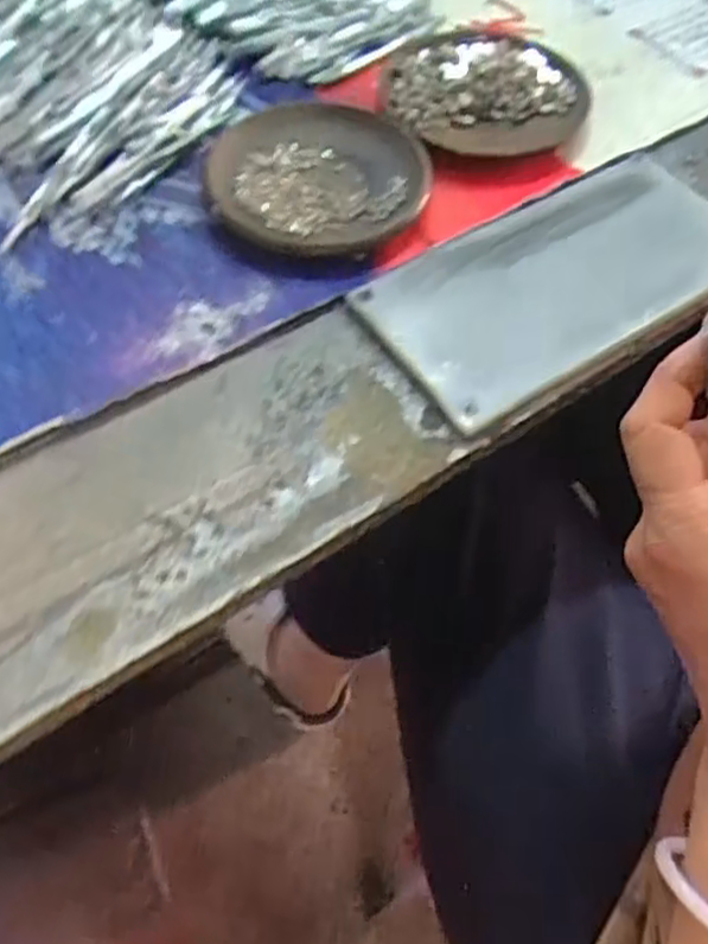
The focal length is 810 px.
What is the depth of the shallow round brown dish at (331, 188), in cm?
42.1
